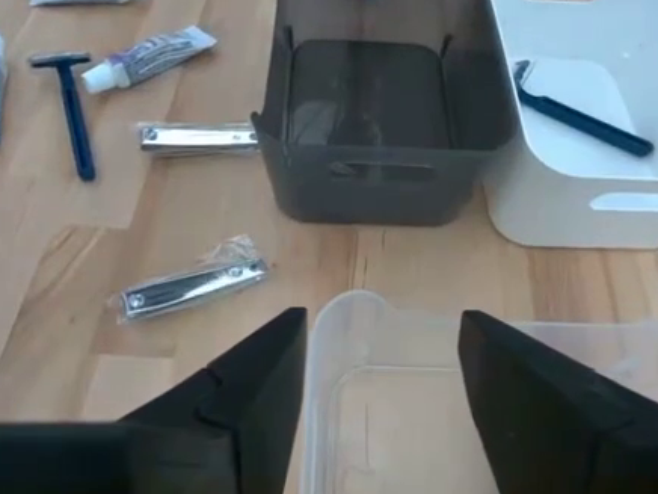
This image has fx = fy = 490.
how far is it the spot at (319, 253) to the dark razor near (586, 120)
Answer: 22.0cm
how far away is the dark razor near (586, 120) from the camera in this shot
Answer: 34.6cm
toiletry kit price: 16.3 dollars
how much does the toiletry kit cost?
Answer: the toiletry kit costs 16.3 dollars.
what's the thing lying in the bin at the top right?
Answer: it's a dark blue razor.
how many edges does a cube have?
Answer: a cube has 12 edges.
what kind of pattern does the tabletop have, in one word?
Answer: woodgrain
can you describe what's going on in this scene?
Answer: a black gripper is hovering over a wooden surface with a few plastic bins on it. small toiletry items like razors, a tube and shiny metal clippers in clear wrappers are laid out on the left. one of the bins already has a razor in it.
